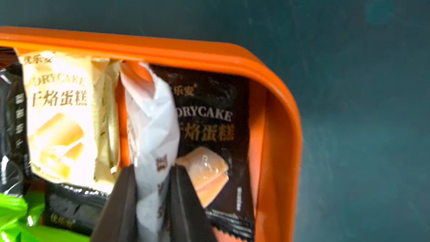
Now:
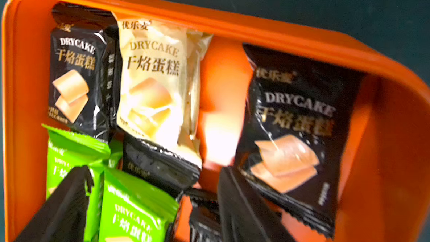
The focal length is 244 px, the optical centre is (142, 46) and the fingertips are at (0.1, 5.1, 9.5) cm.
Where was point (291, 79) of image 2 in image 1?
[193, 91]
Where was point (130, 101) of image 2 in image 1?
[38, 142]
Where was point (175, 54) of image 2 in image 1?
[82, 84]
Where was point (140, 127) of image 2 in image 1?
[54, 170]
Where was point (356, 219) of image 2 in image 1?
[269, 217]
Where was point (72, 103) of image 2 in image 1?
out of view
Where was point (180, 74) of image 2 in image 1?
[89, 104]
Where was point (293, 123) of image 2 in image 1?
[201, 134]
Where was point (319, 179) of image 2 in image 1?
[231, 185]
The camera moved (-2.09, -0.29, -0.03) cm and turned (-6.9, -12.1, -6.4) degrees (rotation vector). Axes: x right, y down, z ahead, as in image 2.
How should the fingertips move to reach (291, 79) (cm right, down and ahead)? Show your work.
Match in image 1: (193, 91)
Lens distortion: small
Without the rotation = (193, 91) rotated by (6.9, 12.1, 6.4) degrees = (245, 72)
Disparity in x = 245 - 291 = -46 px
Pixels from centre = 245 - 142 = 103 px
Depth = (focal length * move right - pixels from centre * move ahead) / disparity = (244 * (-2.09) - 103 * (-0.03)) / (-46) = (-509.96 - (-3.09)) / (-46) = -506.87 / (-46) = 11.0 cm
Right of the camera = (x - centre x) * depth / focal length = (291 - 142) * 11.0 / 244 = 6.7 cm
Down from the camera = (y - centre y) * depth / focal length = (79 - 46) * 11.0 / 244 = 1.5 cm
From the fingertips = (right, down, depth) - fingertips = (6.7, 1.5, 11.0) - (0.1, 5.1, 9.5) = (6.6, -3.6, 1.5) cm
Would closing now pinch that exact spot? no
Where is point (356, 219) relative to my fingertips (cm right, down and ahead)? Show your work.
Match in image 1: (269, 217)
Lens distortion: small
Without the rotation = (269, 217) rotated by (6.9, 12.1, 6.4) degrees = (308, 211)
Disparity in x = 308 - 356 = -48 px
Pixels from centre = 308 - 142 = 166 px
Depth = (focal length * move right - pixels from centre * move ahead) / disparity = (244 * (-2.09) - 166 * (-0.03)) / (-48) = (-509.96 - (-4.98)) / (-48) = -504.98 / (-48) = 10.5 cm
Right of the camera ≈ 9.2 cm
Down from the camera ≈ 7.0 cm
From the fingertips = (right, down, depth) - fingertips = (9.2, 7.0, 10.5) - (0.1, 5.1, 9.5) = (9.1, 1.9, 1.0) cm
Would closing now pinch that exact spot? no
